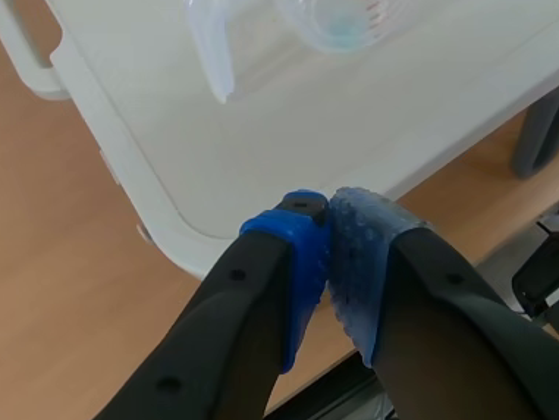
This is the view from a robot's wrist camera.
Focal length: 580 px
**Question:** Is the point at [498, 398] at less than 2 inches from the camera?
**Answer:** No.

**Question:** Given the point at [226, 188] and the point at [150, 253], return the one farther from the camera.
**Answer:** the point at [150, 253]

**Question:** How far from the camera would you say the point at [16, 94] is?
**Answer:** 26.1 inches, roughly.

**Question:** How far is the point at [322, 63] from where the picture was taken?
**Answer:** Estimated at 13.5 inches.

